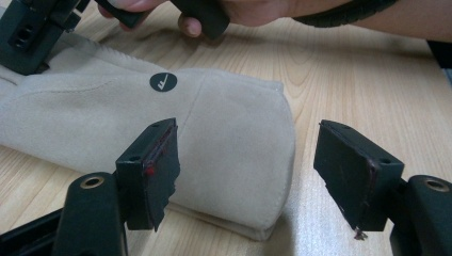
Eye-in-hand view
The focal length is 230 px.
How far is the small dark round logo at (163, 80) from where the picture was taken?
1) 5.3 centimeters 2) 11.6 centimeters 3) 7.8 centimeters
2) 11.6 centimeters
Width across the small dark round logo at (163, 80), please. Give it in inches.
0.5 inches
